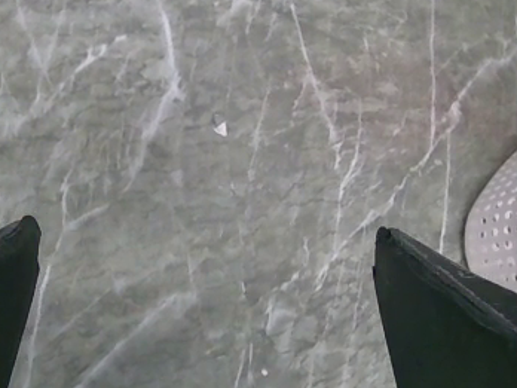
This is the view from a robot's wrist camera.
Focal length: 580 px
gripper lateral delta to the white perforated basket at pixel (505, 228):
213 millimetres to the right
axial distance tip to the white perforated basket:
165 millimetres
